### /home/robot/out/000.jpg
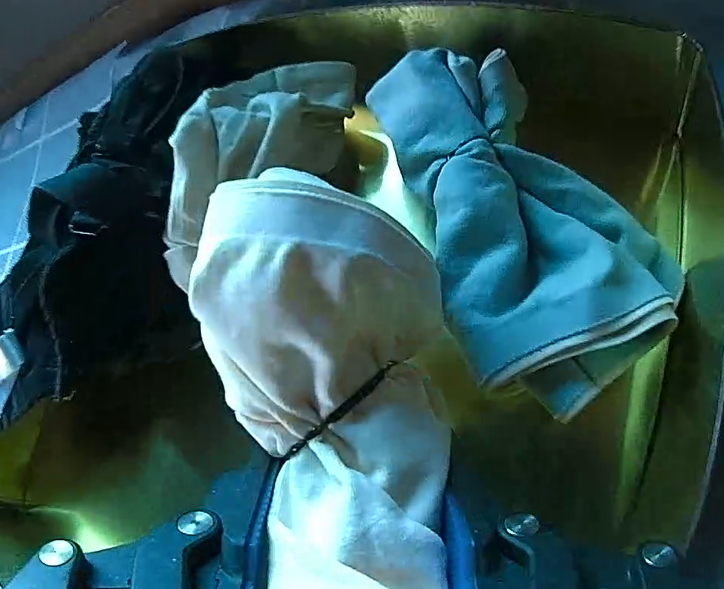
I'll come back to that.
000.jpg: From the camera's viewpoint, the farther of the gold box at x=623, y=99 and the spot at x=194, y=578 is the gold box at x=623, y=99.
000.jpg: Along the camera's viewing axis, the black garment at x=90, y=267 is 17.2 centimetres out.
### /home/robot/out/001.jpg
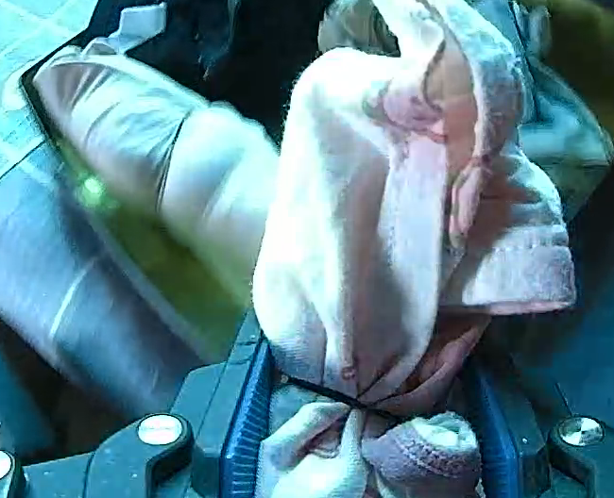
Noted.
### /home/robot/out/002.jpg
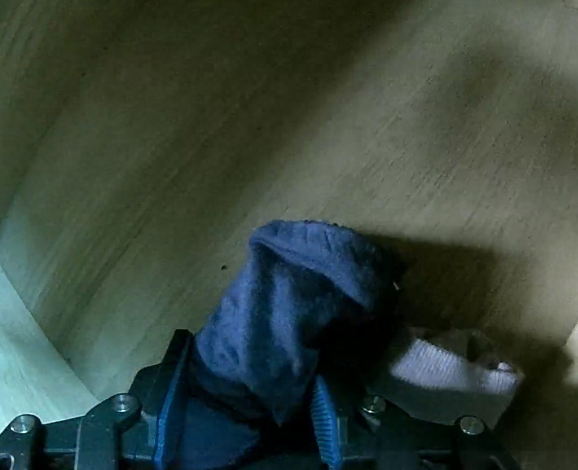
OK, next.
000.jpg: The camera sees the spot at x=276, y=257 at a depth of 8.6 centimetres.
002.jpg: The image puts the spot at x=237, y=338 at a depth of 8.4 centimetres.
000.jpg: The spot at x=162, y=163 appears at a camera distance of 18.4 centimetres.
